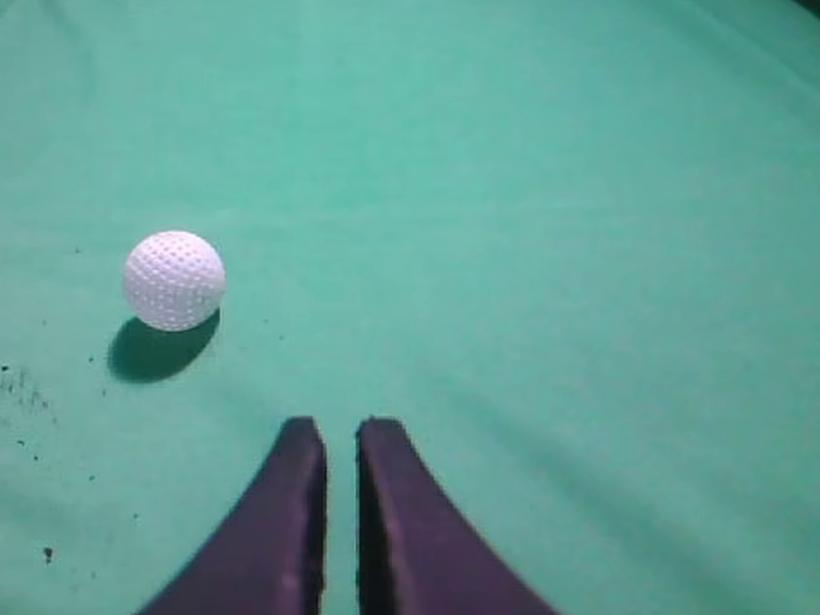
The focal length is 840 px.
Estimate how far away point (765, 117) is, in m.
0.43
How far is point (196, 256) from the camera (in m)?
0.33
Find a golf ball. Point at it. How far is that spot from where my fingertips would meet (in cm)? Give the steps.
Where the fingertips would meet: at (332, 410), depth ≈ 12.1 cm
Golf ball: at (174, 280), depth ≈ 32.5 cm
Forward = object depth − fingertip depth = 32.5 − 12.1 = 20.4 cm
Right of the fingertips ≈ -6.3 cm
Down from the fingertips ≈ -0.7 cm
Total distance = √(forward² + right² + down²) = √(20.4² + (-6.3)² + (-0.7)²) = 21.4 cm
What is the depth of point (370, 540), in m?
0.09
